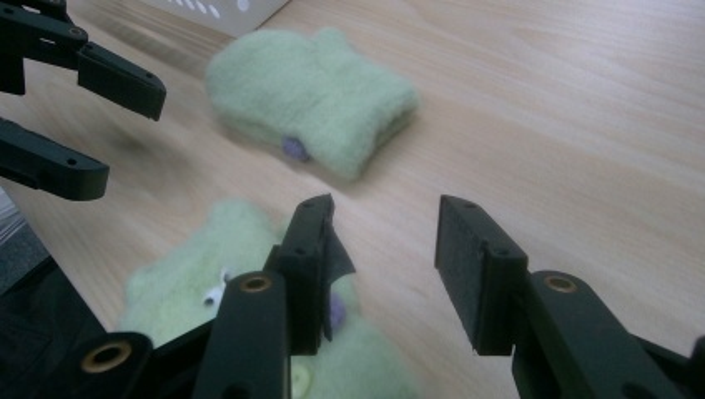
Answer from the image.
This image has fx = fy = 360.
How far is the spot at (456,105) from me, looking through this camera? Answer: 0.19 m
Can you tell how far the spot at (288,64) is from the camera? Answer: 0.19 m
So how far away from us is the spot at (626,245) in this picture? Answer: 0.13 m
How much farther from the camera is the spot at (514,195) than the spot at (231,315)? Answer: 0.09 m
Is the spot at (599,206) out past 0.3 m from the camera? Answer: no
Quick one: depth of the spot at (461,135)? Answer: 0.18 m
Now find how far the spot at (288,64) is from the spot at (461,135). Answer: 0.10 m
